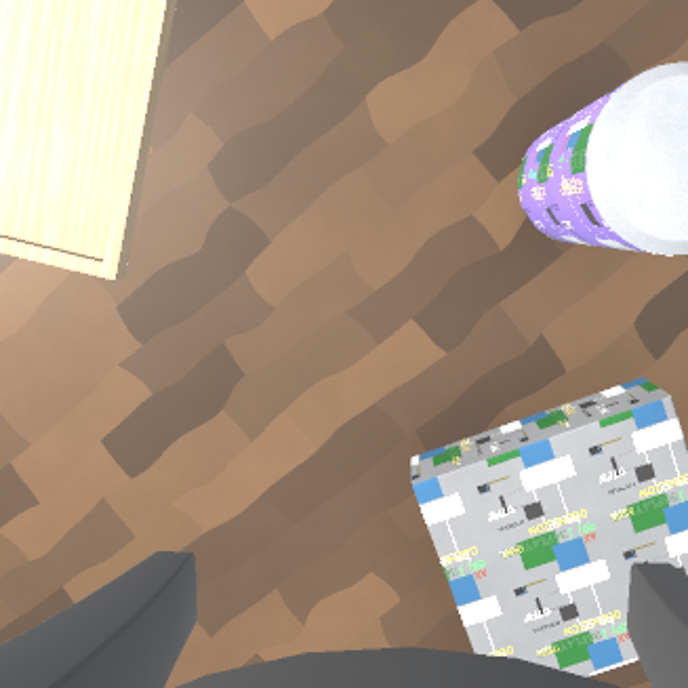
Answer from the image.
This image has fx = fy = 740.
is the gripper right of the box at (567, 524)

No

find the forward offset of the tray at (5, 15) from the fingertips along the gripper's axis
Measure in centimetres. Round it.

About 21 cm

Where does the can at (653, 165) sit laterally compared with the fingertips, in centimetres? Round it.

7 cm right

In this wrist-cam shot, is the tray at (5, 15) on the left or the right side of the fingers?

Left

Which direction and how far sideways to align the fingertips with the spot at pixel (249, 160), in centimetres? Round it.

8 cm left

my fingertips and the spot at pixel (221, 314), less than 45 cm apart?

Yes

